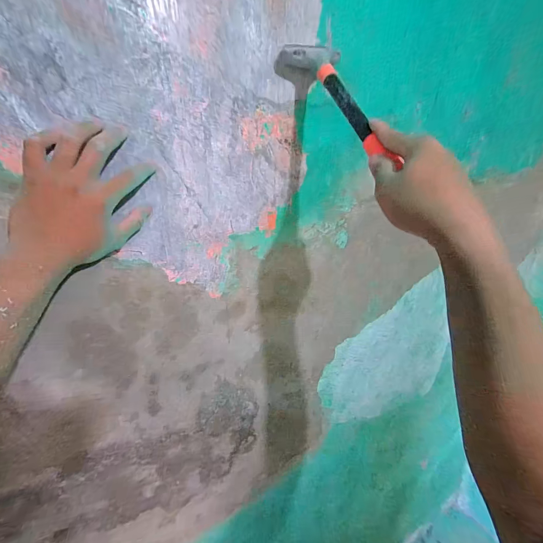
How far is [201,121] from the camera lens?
14.61 inches

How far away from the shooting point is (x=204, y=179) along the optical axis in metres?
0.397

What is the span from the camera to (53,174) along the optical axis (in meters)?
0.283

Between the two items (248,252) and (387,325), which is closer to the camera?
(248,252)

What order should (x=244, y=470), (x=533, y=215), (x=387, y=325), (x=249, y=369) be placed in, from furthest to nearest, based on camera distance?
(x=533, y=215)
(x=387, y=325)
(x=244, y=470)
(x=249, y=369)

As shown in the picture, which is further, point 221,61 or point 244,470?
point 244,470

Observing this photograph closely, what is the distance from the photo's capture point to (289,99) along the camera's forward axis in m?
0.426

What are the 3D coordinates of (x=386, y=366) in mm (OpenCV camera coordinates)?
(324, 266, 804)

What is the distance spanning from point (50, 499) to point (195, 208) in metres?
0.463

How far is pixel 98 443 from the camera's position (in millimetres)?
424

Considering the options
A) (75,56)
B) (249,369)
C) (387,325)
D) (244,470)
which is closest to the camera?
(75,56)

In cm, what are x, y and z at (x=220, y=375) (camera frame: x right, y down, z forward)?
(-9.0, 18.4, 50.4)

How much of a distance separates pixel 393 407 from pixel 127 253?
931 millimetres

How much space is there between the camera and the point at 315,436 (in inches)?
28.12

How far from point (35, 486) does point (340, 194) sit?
2.106 ft

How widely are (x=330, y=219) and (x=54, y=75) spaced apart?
1.395 ft

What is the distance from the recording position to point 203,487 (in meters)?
0.559

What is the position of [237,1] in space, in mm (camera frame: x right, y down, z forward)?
(-42, -333, 353)

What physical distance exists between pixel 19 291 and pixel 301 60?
422 millimetres

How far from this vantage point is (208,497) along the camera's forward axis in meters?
0.573

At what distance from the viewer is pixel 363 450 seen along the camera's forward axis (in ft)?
2.848

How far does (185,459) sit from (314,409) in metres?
0.305

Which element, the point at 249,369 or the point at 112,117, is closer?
the point at 112,117
